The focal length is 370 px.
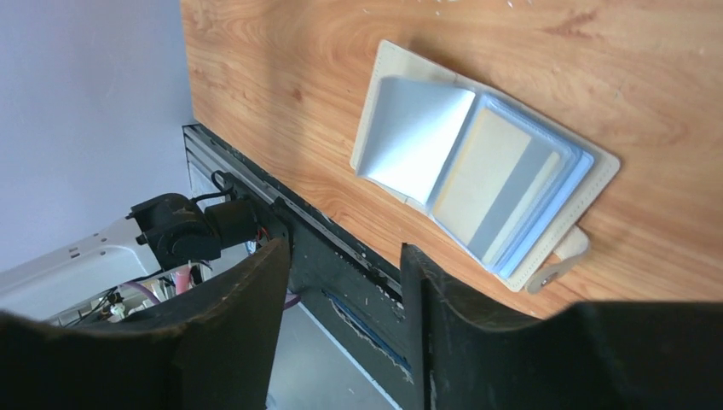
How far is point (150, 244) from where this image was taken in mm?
410

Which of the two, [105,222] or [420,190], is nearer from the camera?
[420,190]

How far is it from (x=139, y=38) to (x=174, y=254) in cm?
40.0

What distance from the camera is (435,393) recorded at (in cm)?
7.8

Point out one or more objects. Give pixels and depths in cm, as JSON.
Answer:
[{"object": "yellow-gold credit card", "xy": [481, 174], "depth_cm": 22.3}]

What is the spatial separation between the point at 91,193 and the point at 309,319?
476 mm

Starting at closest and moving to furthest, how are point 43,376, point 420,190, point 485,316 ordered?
point 43,376 → point 485,316 → point 420,190

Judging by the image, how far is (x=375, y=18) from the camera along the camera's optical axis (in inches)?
10.66

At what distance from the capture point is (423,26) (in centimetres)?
24.0

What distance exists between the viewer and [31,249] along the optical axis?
2.067 ft

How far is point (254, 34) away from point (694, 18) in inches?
15.19

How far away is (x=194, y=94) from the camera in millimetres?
618

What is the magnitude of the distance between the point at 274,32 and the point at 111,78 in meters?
0.387

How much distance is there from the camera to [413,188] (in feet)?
0.878

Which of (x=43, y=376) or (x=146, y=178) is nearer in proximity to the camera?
(x=43, y=376)

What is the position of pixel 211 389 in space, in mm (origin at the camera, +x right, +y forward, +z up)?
(-28, 70, -36)

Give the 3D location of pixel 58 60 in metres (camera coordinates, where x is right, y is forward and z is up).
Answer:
(-0.451, 0.546, 0.215)

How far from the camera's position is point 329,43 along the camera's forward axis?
31.8 cm
